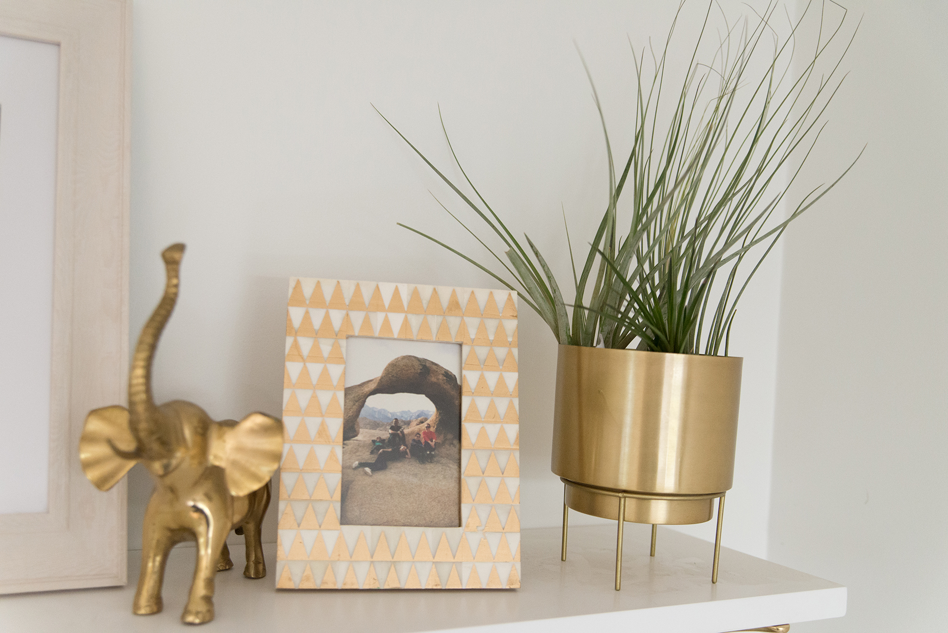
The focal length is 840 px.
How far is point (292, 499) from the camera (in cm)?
51.6
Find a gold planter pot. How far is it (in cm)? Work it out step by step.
Location: (645, 437)
Endpoints: (558, 380), (728, 488)
Size in pixels = √((728 − 558)² + (488 − 380)²) = 201 px
Physical size ≈ 13.1 cm
Depth = focal length × physical size ÷ size in pixels = 840 × 13.1 ÷ 201 = 54.7 cm
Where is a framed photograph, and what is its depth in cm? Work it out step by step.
Location: (398, 439)
Endpoints: (398, 286), (401, 587)
Size in pixels = √((401 − 398)² + (587 − 286)²) = 301 px
Physical size ≈ 19.5 cm
Depth = focal length × physical size ÷ size in pixels = 840 × 19.5 ÷ 301 = 54.4 cm
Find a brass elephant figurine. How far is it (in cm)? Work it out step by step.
Location: (184, 472)
Endpoints: (161, 255), (212, 617)
Size in pixels = √((212 − 161)² + (617 − 255)²) = 366 px
Physical size ≈ 20.4 cm
Depth = focal length × physical size ÷ size in pixels = 840 × 20.4 ÷ 366 = 46.8 cm
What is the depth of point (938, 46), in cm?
67.8
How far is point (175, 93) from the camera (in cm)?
59.2
